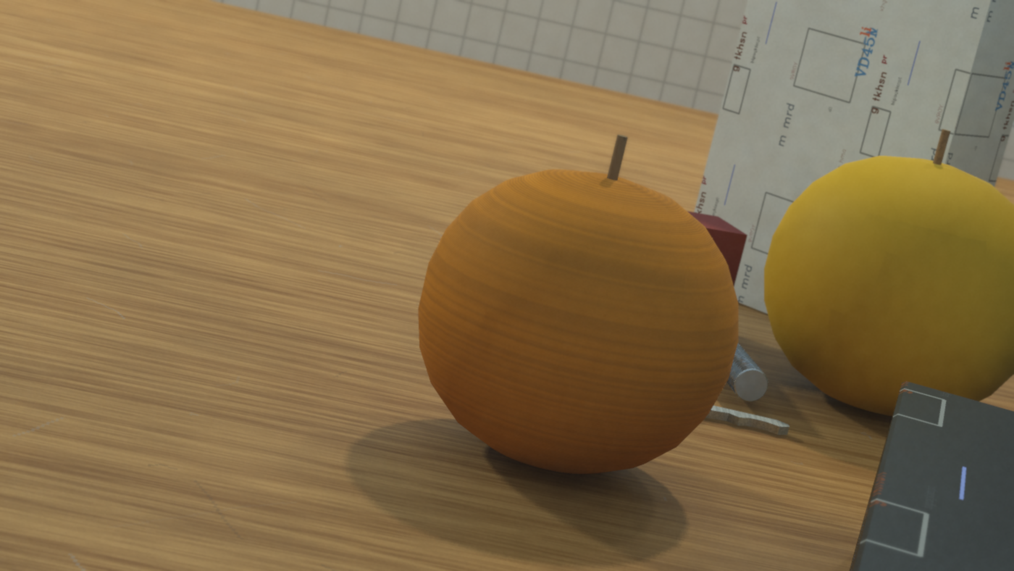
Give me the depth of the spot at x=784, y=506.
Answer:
475 millimetres.
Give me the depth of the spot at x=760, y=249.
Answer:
690 millimetres.
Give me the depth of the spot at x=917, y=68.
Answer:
649 millimetres.
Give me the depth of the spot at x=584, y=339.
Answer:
425 millimetres.
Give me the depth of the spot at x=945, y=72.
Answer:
642 millimetres.
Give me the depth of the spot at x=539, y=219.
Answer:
435 millimetres.
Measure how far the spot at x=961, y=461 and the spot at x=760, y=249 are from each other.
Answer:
310 millimetres.
